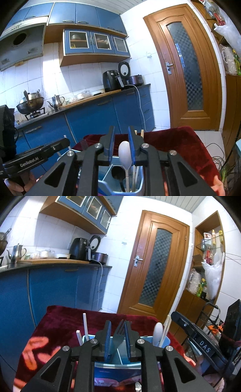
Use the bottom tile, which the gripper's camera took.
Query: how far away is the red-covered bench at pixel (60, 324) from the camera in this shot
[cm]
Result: 28.5 centimeters
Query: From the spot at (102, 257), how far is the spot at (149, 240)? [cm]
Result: 76.2 centimeters
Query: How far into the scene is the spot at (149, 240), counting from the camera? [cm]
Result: 115.0 centimeters
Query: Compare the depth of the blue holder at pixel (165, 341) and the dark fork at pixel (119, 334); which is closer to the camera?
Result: The dark fork
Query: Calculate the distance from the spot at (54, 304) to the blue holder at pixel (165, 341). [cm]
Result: 69.7 centimeters
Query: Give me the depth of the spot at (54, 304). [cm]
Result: 56.7 centimeters
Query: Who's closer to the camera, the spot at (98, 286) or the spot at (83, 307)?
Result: The spot at (83, 307)
